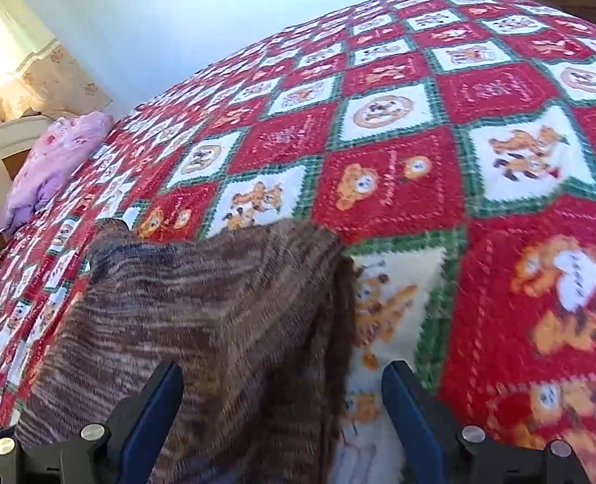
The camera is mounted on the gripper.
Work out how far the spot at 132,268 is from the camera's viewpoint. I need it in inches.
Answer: I'd say 6.9 in.
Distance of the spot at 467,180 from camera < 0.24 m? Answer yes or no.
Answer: Yes
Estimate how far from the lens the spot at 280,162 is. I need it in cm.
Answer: Roughly 26.4 cm.
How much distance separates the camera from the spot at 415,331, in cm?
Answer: It's roughly 12.2 cm from the lens.
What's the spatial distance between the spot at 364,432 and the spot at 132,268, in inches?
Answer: Around 5.9 in.
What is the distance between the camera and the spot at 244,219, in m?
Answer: 0.233 m.
